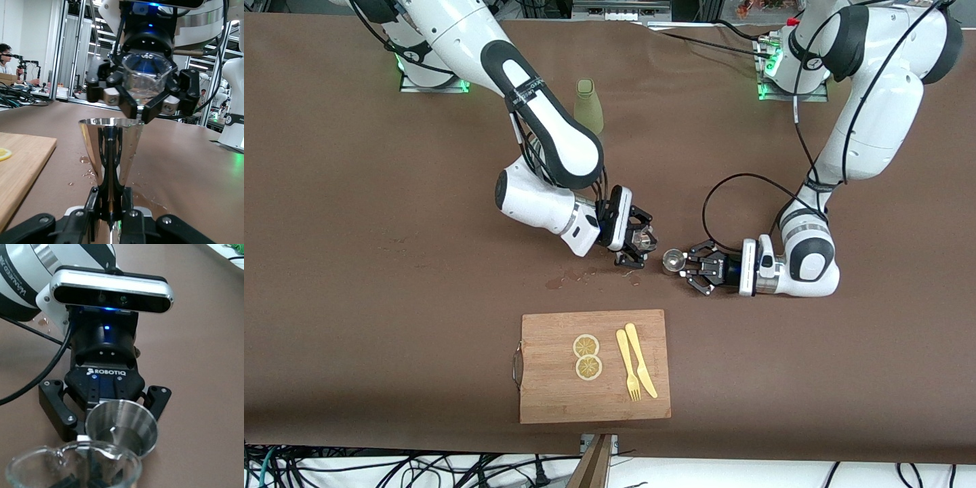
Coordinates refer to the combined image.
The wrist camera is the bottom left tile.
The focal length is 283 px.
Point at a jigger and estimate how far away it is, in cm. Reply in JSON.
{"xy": [121, 426], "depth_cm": 22.5}
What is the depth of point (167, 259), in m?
0.775
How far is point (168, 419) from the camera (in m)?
0.359
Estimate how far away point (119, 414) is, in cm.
22.3
